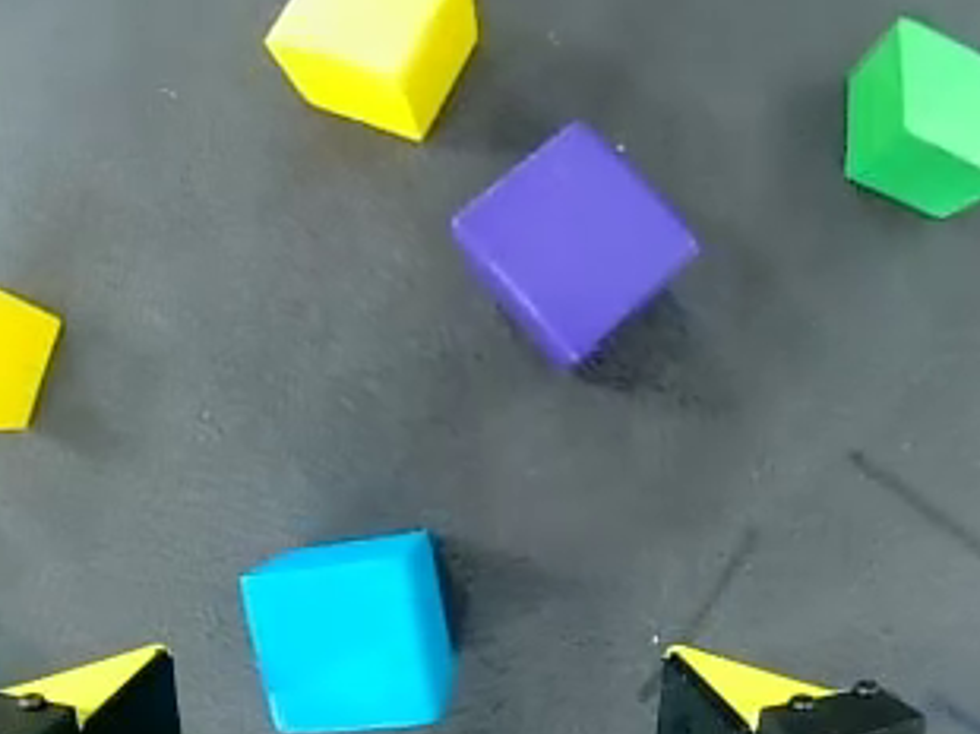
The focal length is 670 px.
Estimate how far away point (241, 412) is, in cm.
14.0
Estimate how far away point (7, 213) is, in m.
0.15
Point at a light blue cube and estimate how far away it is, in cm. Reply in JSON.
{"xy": [349, 628], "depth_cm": 10.7}
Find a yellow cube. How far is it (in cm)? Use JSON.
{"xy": [371, 33], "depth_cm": 10.7}
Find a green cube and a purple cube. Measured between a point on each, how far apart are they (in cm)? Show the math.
Green cube: pixel (931, 115), depth ≈ 9.4 cm
Purple cube: pixel (570, 242), depth ≈ 10.2 cm
Offset in the image plane ≈ 8.1 cm
Depth offset = 10.2 − 9.4 = 0.8 cm
Distance = √(offset in the image plane² + depth offset²) = √(8.1² + 0.8²) = 8.1 cm
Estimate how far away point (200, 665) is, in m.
0.14
